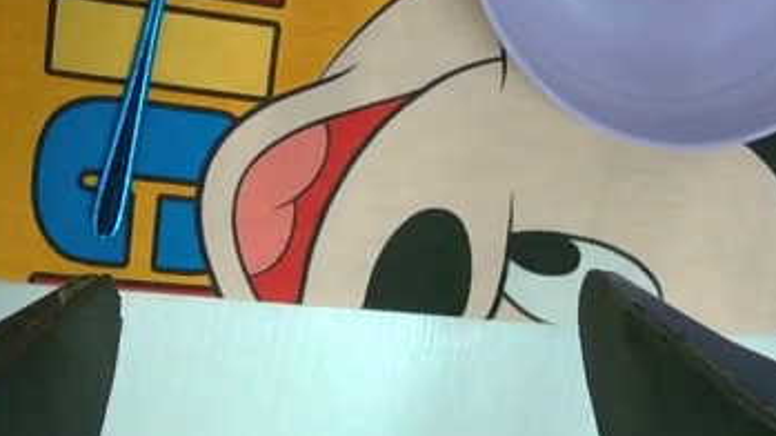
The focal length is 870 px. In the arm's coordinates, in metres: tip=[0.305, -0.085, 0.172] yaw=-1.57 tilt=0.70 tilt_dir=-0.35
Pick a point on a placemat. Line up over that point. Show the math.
Placemat: pixel (345, 147)
Where the gripper would land: (224, 145)
Gap right in the image ≈ 0.042 m
Gap up in the image ≈ -0.003 m
Image right, in the arm's axes = (cos(yaw), sin(yaw)) = (cos(-1.57), sin(-1.57)) = (0.001, -1.000)
Image up, in the arm's axes = (-sin(yaw), cos(yaw)) = (1.000, 0.001)
Move = gap right × image right + gap up × image up = 0.042 × (0.001, -1.000) + (-0.003) × (1.000, 0.001) = (-0.003, -0.042) m
New position = tip + move = (0.305, -0.085) + (-0.003, -0.042) = (0.302, -0.127) m
Length of the move = √((-0.003)² + (-0.042)²) = 0.042 m
Lined up already (within 0.02 m)? 0.042 ≥ 0.02, so no
